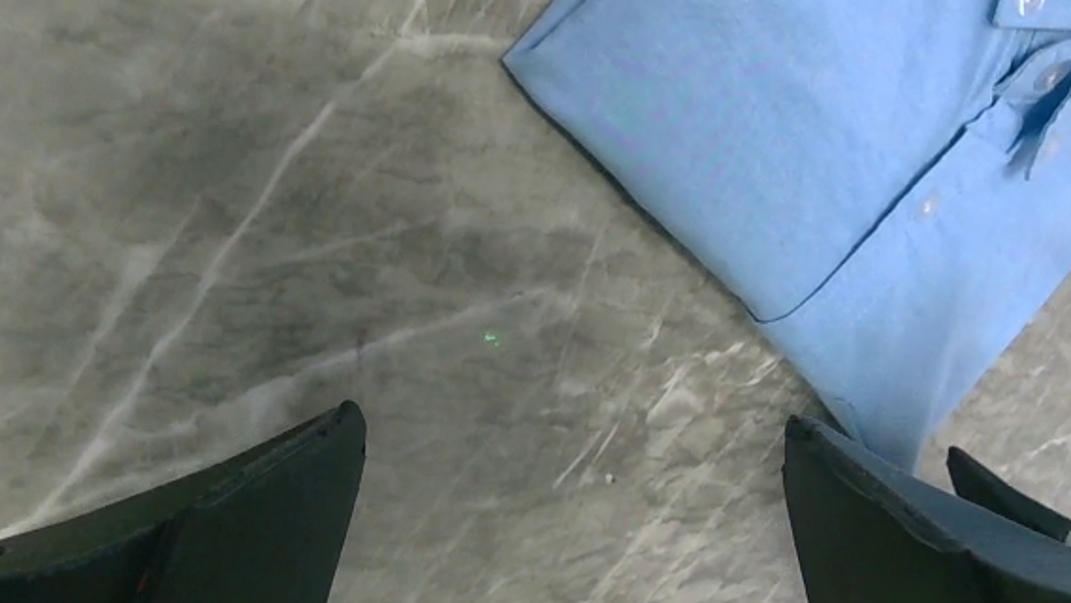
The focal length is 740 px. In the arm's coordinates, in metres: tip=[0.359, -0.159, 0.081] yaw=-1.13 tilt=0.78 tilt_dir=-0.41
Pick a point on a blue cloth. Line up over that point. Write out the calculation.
Blue cloth: pixel (868, 91)
Going straight down, the gripper lands at: (431, 326)
Offset right in the picture ≈ 0.134 m
Offset up in the picture ≈ 0.057 m
Picture right, in the arm's axes = (cos(yaw), sin(yaw)) = (cos(-1.13), sin(-1.13)) = (0.427, -0.904)
Picture up, in the arm's axes = (-sin(yaw), cos(yaw)) = (0.904, 0.427)
Move = offset right × picture right + offset up × picture up = 0.134 × (0.427, -0.904) + 0.057 × (0.904, 0.427) = (0.109, -0.097) m
Target = tip + move = (0.359, -0.159) + (0.109, -0.097) = (0.468, -0.256) m
Length of the move = √(0.109² + (-0.097)²) = 0.146 m
Lined up to begin with (within 0.02 m)? 0.146 ≥ 0.02, so no
